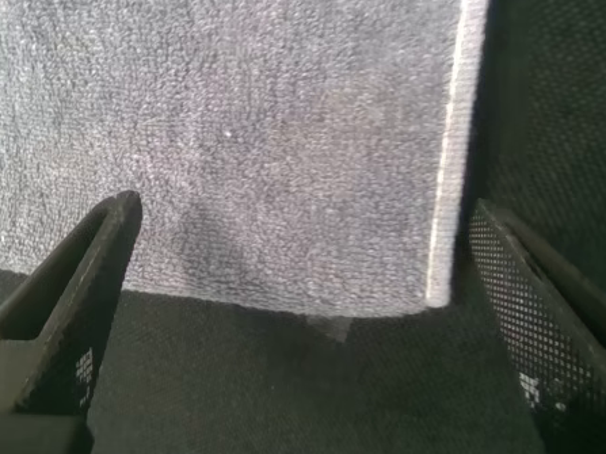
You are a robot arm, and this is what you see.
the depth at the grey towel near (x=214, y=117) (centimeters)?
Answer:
That's 13.0cm.
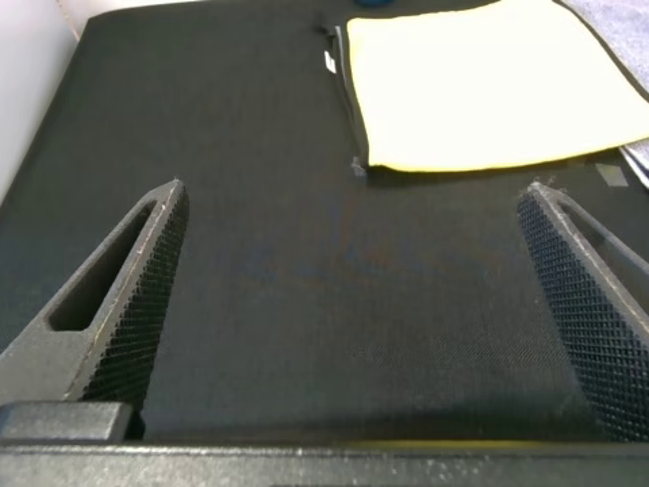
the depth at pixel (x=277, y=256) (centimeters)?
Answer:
That's 37.4cm.
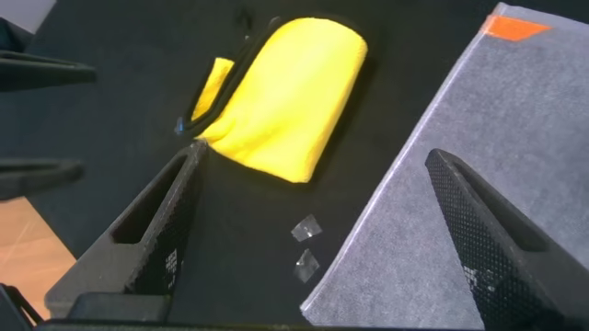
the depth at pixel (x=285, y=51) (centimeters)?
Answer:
That's 28.8cm.
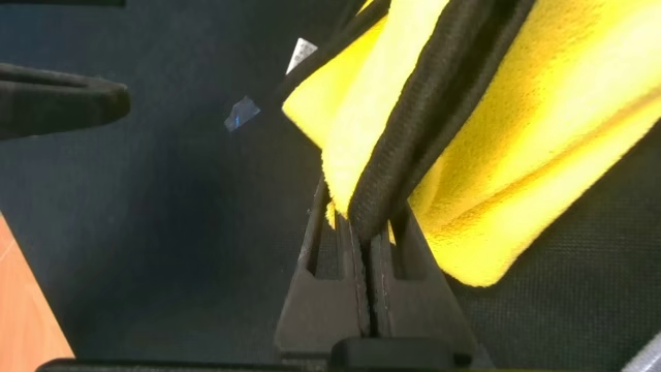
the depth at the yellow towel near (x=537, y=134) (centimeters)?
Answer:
That's 13.1cm.
